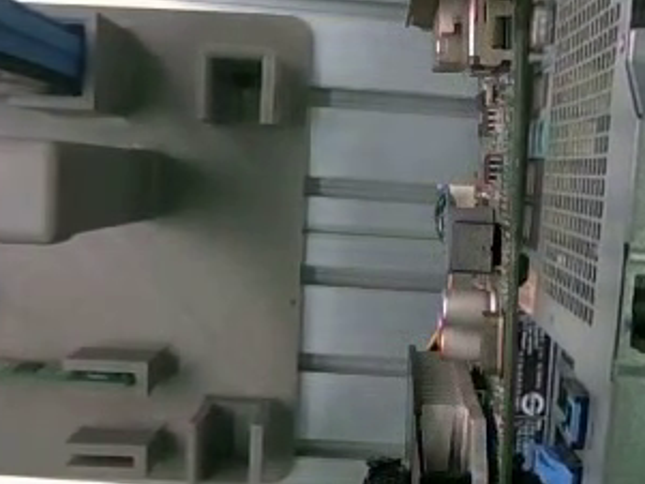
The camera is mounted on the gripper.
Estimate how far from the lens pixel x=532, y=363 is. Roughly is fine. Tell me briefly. I'd say 36 centimetres.
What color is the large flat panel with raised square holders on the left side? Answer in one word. Gray
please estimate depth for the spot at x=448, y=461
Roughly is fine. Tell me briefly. About 13 centimetres from the camera.
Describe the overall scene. A gray panel with raised, box-like holders fills the left side, next to a pale surface with evenly spaced grooves. On the right, a green circuit board is seen edge-on with various electronic components attached, beside a perforated metal panel. Blue parts appear at the top left and the bottom right.
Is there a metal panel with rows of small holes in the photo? Yes, a perforated metal panel is on the right side.
